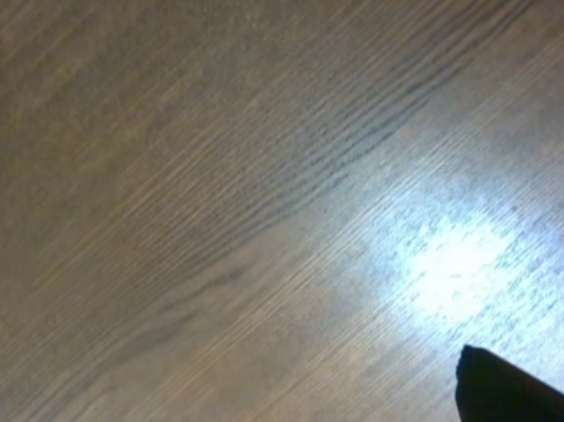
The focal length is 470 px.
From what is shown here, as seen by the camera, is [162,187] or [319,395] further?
[319,395]

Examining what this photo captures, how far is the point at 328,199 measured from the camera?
0.26 meters

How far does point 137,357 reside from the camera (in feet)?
0.81

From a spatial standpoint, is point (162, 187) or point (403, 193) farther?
point (403, 193)

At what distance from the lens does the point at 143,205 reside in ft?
0.76

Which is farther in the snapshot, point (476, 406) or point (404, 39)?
point (404, 39)

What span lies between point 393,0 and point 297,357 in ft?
0.65

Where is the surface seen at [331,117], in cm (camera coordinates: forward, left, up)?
(24.9, -2.4, 4.9)

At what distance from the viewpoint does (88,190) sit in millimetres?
223

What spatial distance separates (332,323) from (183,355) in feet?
0.28

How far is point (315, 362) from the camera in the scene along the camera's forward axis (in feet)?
0.91

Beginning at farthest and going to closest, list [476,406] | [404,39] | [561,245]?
[561,245]
[404,39]
[476,406]

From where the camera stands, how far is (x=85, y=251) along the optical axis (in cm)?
22.9

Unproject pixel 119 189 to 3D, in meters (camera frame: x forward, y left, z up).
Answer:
(0.227, 0.082, 0.011)

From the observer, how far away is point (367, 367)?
0.943ft

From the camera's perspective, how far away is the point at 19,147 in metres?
0.21

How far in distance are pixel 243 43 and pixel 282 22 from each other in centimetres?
2.2

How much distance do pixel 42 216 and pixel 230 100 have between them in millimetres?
111

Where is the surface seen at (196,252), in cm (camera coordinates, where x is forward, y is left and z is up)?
(24.5, 4.5, -2.2)

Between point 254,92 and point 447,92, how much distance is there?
105 millimetres

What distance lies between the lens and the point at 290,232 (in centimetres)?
25.7

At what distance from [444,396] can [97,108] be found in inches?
10.45

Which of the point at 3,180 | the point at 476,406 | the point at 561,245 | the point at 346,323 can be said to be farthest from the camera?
the point at 561,245
